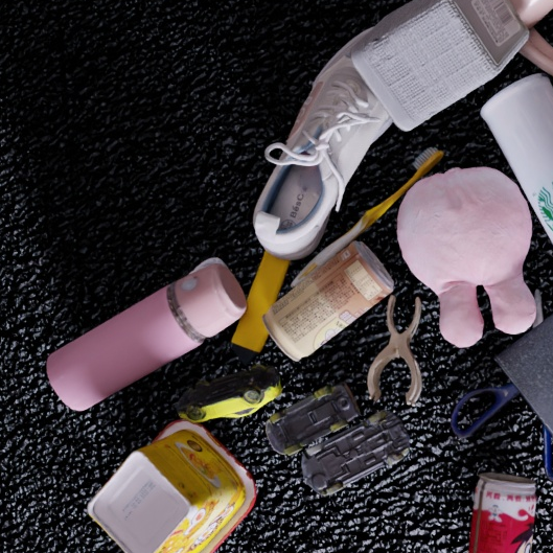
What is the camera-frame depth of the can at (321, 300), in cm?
88.6
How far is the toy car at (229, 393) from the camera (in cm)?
91.5
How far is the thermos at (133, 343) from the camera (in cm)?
93.0
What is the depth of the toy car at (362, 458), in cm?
88.5
